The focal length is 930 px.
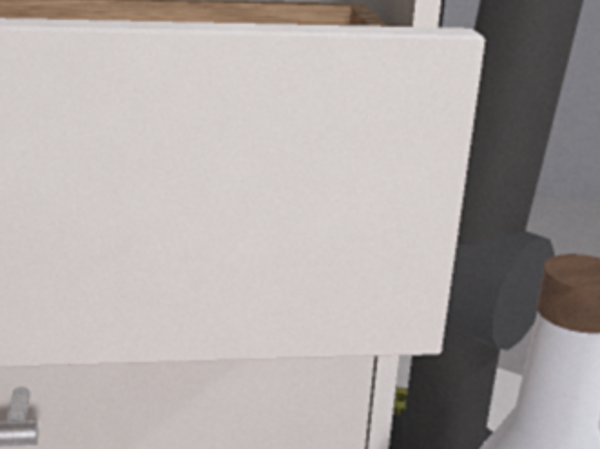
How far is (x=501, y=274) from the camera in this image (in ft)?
1.839

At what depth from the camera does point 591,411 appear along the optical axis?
34.4cm

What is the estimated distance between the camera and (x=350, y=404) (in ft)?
1.480

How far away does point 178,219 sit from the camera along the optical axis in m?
0.302
